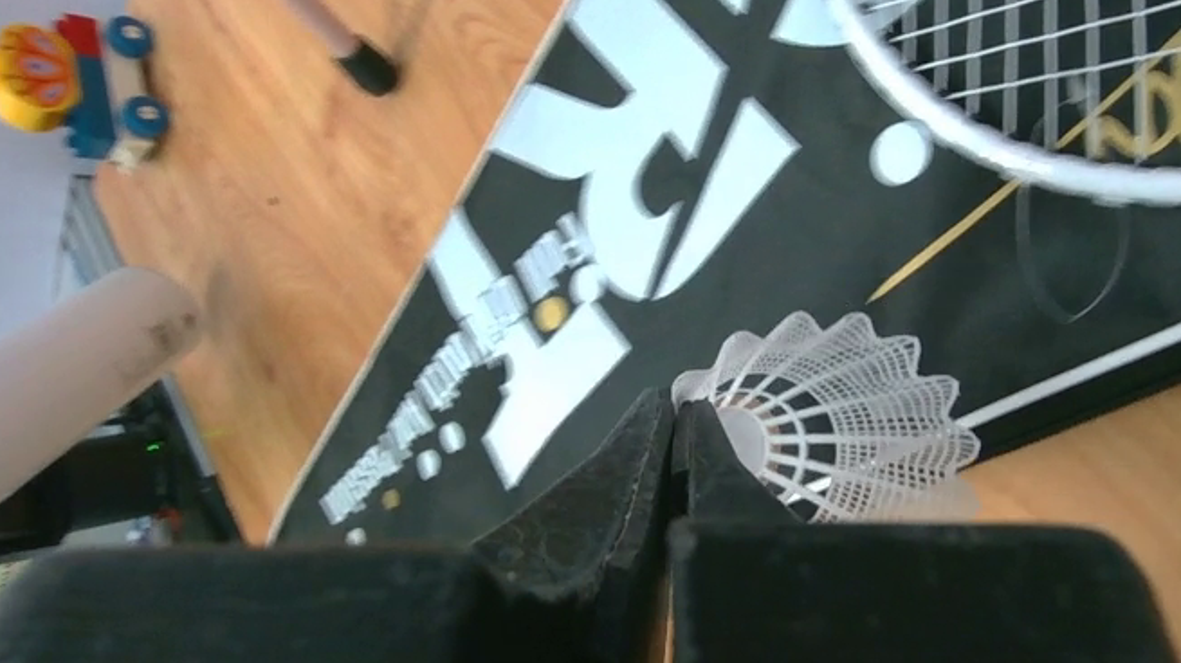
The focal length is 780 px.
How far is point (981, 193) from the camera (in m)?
0.19
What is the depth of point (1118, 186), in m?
0.16
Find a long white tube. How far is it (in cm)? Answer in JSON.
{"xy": [38, 388], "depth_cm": 39.3}
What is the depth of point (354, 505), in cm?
37.4
